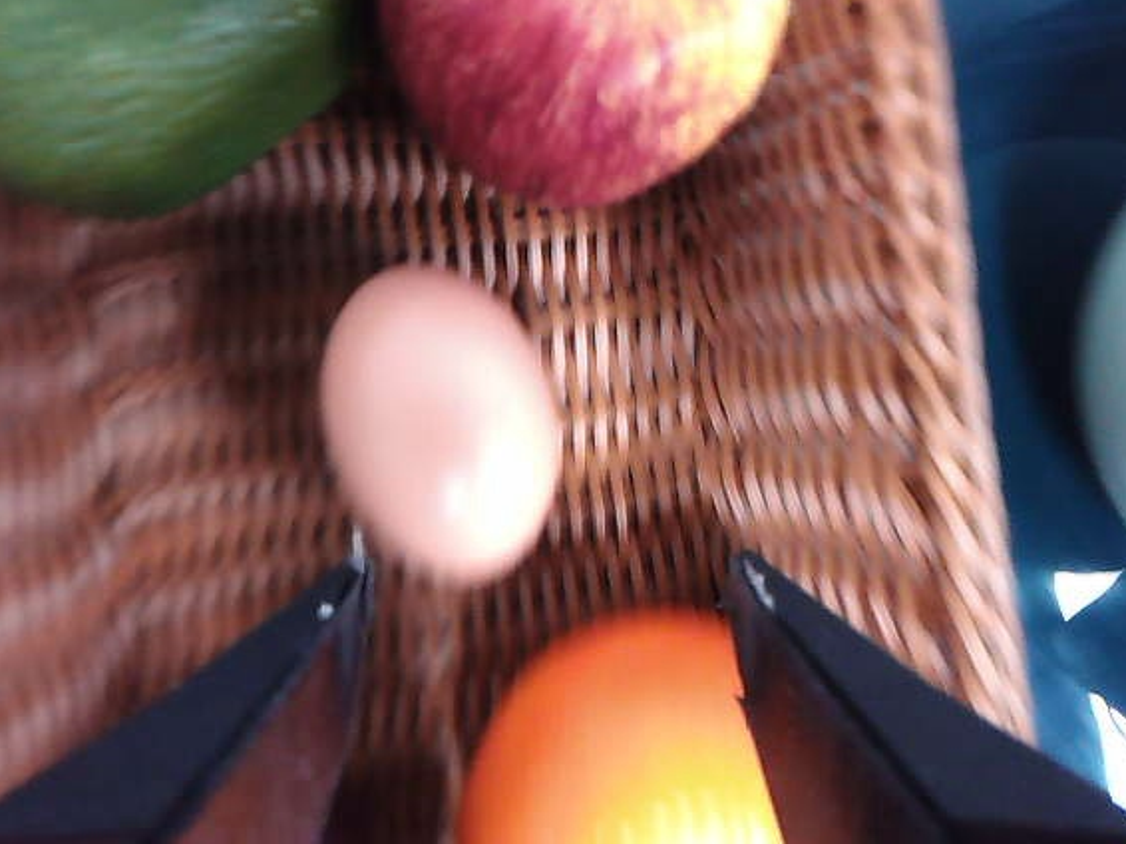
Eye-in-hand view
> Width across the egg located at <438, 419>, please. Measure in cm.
4.5 cm
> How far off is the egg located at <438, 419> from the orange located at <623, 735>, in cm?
6.1 cm
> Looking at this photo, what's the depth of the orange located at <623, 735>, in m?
0.150 m
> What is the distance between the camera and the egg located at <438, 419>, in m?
0.158 m
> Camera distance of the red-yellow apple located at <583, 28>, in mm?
131 mm
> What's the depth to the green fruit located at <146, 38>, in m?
0.138 m
